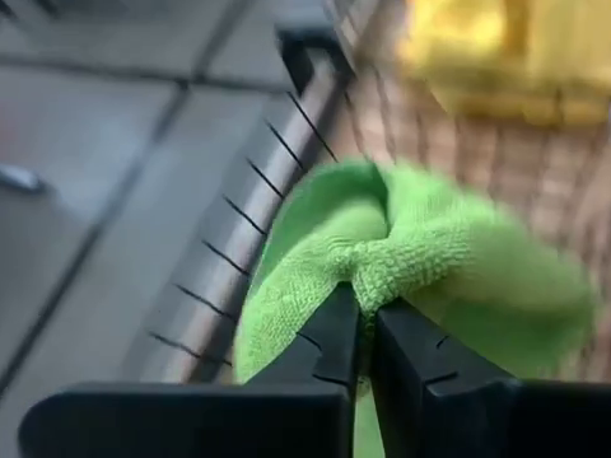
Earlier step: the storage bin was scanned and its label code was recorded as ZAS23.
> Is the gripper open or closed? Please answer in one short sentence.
The gripper is closed.
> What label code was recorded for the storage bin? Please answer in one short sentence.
The recorded label code was ZAS23.
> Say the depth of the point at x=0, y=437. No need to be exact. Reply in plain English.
About 1.4m from the camera.
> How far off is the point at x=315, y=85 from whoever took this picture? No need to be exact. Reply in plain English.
0.4m or so.
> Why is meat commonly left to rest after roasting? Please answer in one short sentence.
Resting helps the meat retain its juices when it is carved.
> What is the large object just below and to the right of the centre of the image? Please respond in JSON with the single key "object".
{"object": "green towel"}
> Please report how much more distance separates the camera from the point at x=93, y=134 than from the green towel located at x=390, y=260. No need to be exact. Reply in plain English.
Something like 2.0m.
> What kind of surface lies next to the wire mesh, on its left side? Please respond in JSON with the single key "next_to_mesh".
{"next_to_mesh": "grey tiled surface"}
